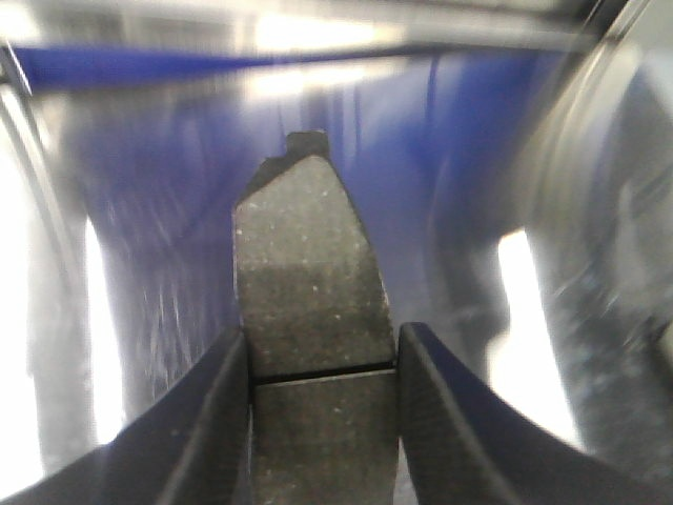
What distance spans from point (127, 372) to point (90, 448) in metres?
0.045

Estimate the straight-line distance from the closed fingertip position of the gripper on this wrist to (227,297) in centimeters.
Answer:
24.5

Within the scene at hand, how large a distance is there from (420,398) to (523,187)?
1.226 ft

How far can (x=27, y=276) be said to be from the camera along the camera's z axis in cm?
34.6

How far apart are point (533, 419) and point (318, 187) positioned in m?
0.288

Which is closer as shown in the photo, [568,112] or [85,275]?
[85,275]

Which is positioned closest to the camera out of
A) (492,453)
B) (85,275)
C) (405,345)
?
(492,453)

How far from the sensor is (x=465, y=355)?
0.351 meters

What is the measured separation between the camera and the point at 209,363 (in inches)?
3.74

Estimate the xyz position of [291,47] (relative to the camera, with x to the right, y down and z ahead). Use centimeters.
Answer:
(-3.0, -16.8, 48.1)

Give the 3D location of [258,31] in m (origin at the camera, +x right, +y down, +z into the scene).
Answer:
(-0.058, -0.175, 0.459)

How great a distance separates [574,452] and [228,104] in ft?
1.366

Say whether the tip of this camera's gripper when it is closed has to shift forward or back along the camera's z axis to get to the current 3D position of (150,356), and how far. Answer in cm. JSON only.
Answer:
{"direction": "forward", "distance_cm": 20.7}

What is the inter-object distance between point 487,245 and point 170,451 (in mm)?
361

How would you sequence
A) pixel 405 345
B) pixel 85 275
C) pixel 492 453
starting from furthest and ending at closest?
pixel 85 275, pixel 405 345, pixel 492 453

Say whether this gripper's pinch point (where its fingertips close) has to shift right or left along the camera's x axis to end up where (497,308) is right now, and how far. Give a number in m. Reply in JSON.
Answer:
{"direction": "right", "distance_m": 0.123}

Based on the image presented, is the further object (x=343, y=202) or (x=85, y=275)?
(x=85, y=275)

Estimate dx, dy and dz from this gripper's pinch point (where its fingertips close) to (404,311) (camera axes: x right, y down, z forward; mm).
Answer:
(55, 27, 242)

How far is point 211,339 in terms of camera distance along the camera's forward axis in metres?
0.339

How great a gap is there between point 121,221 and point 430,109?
0.919ft

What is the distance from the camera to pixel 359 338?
11.5 centimetres

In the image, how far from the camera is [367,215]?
401 mm

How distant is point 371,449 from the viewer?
117 millimetres

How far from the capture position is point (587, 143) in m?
0.471

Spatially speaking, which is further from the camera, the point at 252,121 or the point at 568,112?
the point at 568,112

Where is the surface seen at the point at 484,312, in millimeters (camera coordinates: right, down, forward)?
(113, 59, 369)

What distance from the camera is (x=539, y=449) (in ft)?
0.230
